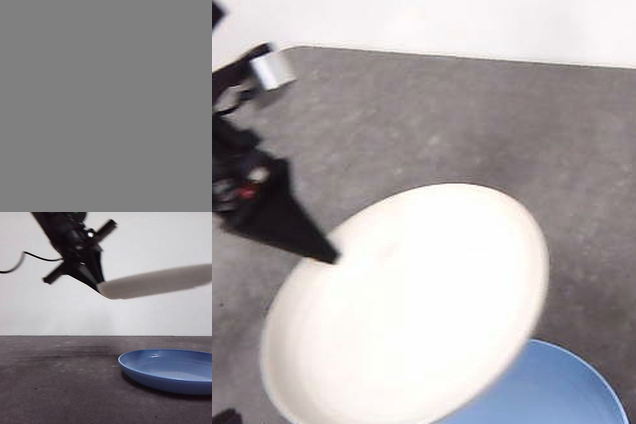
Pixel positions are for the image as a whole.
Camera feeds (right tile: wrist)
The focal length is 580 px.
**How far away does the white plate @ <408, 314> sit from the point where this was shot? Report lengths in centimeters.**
38.1

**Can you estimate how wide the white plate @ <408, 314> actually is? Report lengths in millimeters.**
195

